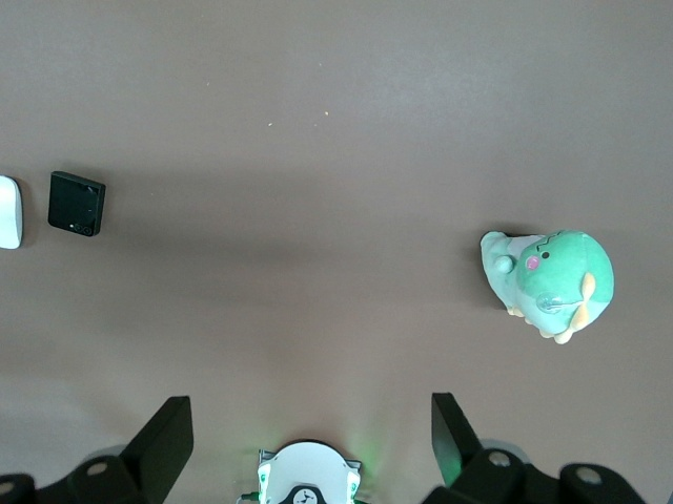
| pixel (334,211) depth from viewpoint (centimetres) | 60.4 |
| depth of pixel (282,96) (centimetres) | 55.6 |
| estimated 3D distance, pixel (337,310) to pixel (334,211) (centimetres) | 16.1 |
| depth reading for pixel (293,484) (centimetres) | 66.5 |
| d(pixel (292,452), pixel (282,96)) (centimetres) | 59.4 |
